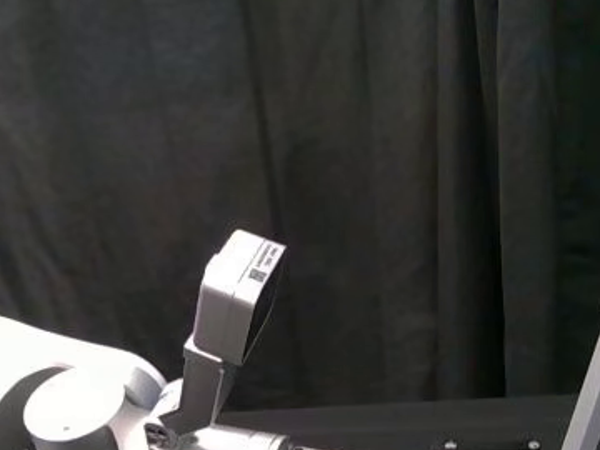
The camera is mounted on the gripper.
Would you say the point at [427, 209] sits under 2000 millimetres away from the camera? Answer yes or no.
yes
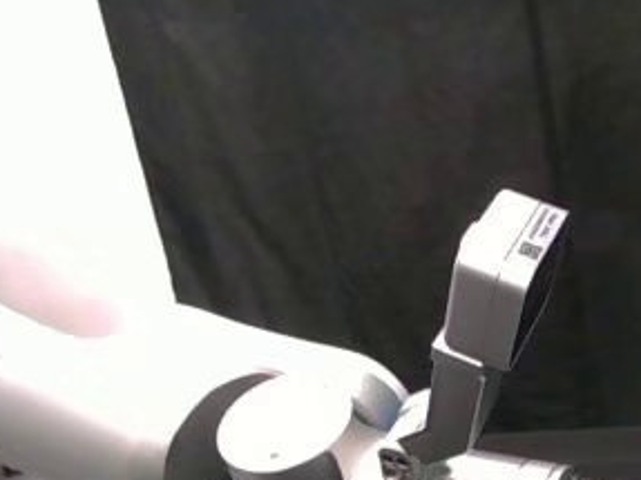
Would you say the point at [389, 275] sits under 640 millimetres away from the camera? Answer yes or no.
no
